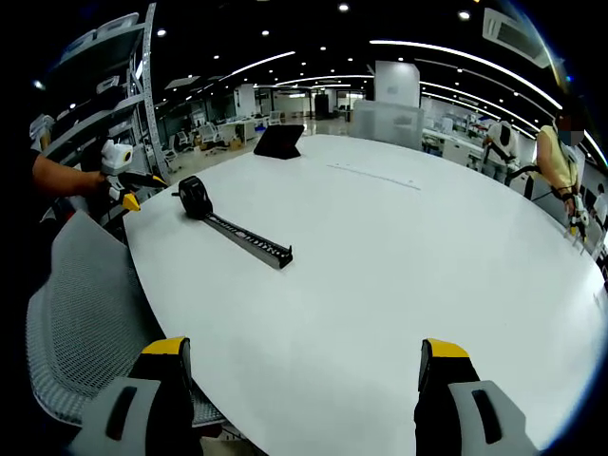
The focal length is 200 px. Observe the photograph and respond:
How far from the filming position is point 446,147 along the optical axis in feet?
5.713

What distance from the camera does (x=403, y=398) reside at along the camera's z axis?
121 millimetres

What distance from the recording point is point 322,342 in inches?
6.95

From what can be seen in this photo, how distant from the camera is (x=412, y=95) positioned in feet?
11.127

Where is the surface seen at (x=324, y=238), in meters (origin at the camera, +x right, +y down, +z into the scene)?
(0.027, -0.005, 0.298)

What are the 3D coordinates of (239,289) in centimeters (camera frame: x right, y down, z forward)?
(-8.2, 5.8, 23.3)

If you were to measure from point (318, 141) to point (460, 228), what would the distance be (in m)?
0.753

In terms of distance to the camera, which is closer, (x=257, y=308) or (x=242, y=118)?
(x=257, y=308)

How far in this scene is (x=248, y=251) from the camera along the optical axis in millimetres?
286

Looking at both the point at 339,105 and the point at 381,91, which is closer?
the point at 381,91

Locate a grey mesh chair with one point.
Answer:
[86,313]

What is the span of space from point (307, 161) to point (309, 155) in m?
0.072

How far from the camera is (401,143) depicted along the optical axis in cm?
102.6

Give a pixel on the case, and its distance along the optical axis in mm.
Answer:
(192,198), 357 mm

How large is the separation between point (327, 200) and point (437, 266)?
0.237 metres

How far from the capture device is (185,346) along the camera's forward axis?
90 millimetres

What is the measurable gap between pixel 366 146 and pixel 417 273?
2.293ft

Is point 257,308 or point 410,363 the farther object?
point 257,308

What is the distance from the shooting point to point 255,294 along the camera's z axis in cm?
22.7
